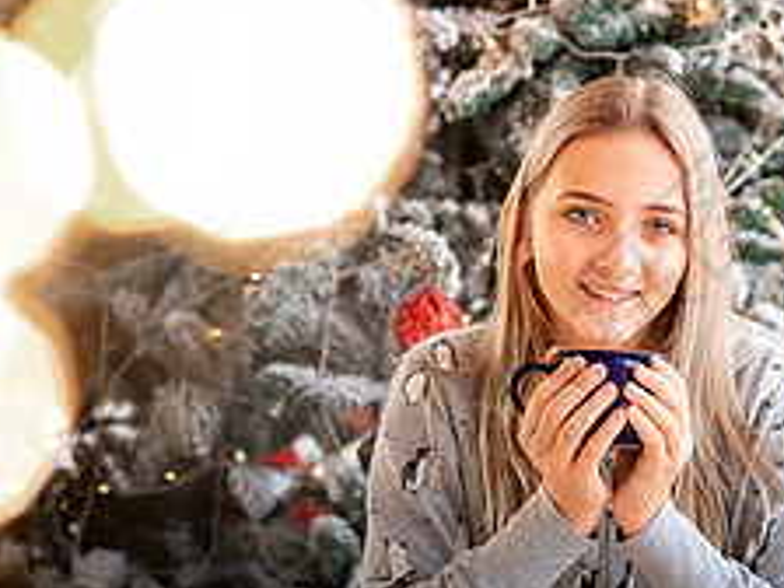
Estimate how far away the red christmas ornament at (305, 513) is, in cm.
290.3
